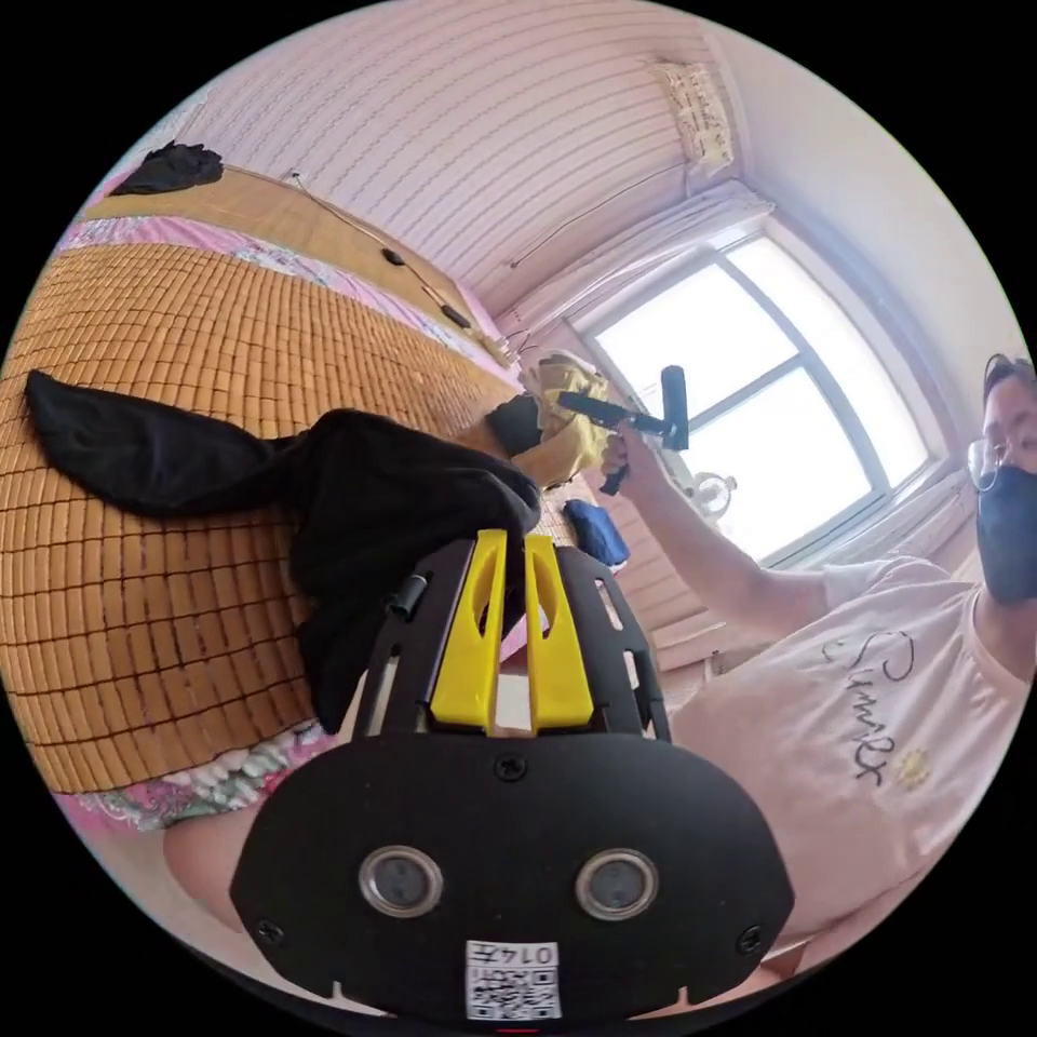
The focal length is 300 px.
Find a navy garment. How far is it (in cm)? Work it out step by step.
Location: (595, 530)
Opposite edges: (575, 499), (613, 565)
Size in the image = sqrt((613 - 575)**2 + (565 - 499)**2) = 76 px
True size ~ 23.4 cm
Depth = focal length * true size / size in the image = 300 * 23.4 / 76 = 92.4 cm
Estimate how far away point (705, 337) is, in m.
1.57
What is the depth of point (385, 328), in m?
0.61
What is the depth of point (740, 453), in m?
1.55
